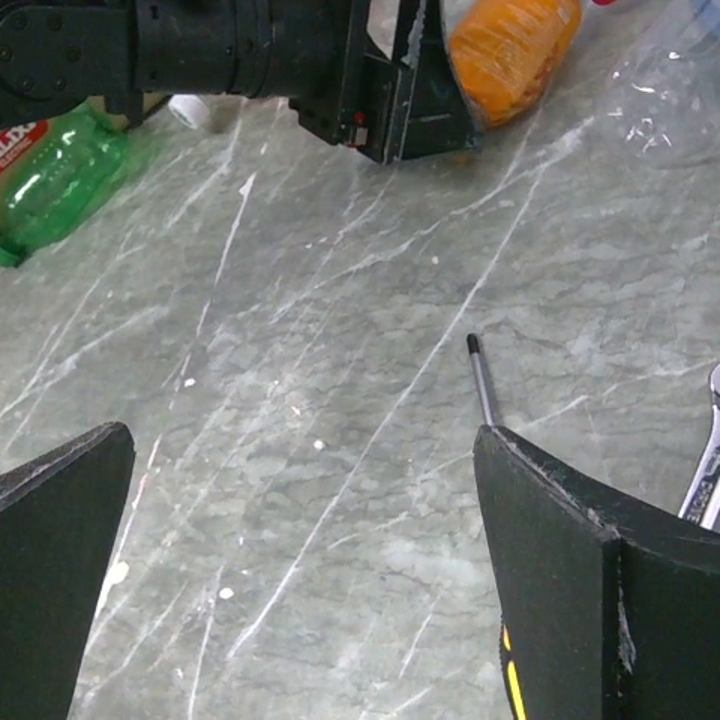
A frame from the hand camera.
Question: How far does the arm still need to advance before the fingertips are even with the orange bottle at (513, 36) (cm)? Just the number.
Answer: 30.9

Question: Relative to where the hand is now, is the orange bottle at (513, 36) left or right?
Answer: right

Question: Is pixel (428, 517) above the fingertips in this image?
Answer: no

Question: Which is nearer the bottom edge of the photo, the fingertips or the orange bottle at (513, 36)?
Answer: the fingertips

